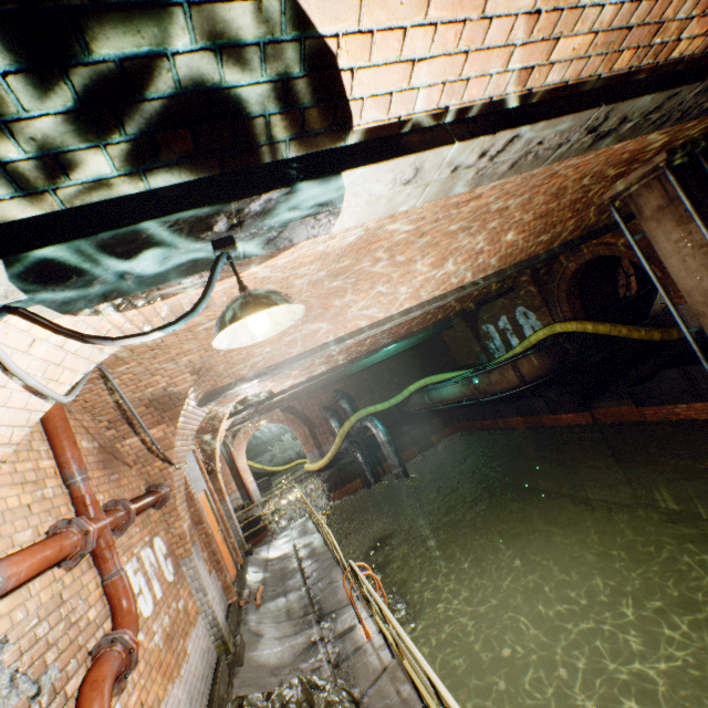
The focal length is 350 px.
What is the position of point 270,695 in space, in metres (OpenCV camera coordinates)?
(-1.08, 4.39, 4.56)

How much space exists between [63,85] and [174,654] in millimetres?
5336

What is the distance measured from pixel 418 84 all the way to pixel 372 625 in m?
6.64

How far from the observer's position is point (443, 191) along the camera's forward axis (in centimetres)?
246

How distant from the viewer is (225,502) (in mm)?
10508

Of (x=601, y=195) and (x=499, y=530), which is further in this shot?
(x=499, y=530)

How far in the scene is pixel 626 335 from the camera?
11969 millimetres

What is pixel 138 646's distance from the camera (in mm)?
2936

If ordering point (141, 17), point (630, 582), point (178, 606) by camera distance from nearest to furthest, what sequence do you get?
1. point (141, 17)
2. point (178, 606)
3. point (630, 582)

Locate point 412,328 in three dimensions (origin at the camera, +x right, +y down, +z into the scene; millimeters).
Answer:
(2041, -913, 12438)

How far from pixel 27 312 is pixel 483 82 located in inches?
97.0

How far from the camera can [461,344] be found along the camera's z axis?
21.1 metres

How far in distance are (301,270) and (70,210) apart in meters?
2.51

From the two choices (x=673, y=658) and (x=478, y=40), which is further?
(x=673, y=658)

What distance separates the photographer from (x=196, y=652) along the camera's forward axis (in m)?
4.64

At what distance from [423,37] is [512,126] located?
878mm

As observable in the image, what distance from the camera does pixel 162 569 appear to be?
4.71 m

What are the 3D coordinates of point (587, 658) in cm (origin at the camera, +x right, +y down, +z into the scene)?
(602, 784, 910)

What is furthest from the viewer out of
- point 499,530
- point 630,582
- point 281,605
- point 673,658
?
point 499,530

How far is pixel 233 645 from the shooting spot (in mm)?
5531

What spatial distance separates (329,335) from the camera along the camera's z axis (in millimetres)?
6566

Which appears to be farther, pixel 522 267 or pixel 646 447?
pixel 646 447

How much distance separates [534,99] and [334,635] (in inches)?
281
